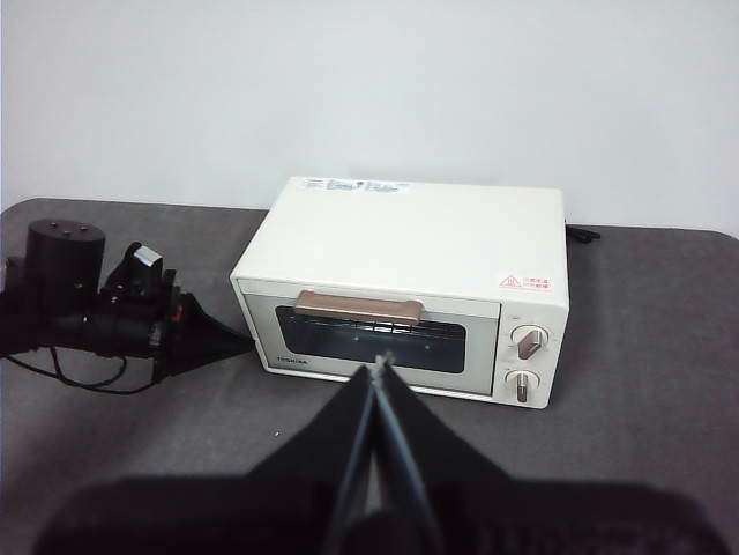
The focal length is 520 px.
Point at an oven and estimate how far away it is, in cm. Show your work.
Location: (404, 283)
Endpoints: (231, 278), (568, 301)
Size in pixels = √((568 − 231)² + (301 − 278)²) = 338 px
True size ≈ 35.3 cm
Distance = focal length × true size / size in pixels = 520 × 35.3 / 338 = 54.3 cm
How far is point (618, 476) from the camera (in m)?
0.59
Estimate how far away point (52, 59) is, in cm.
85.3
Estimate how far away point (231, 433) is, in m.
0.65
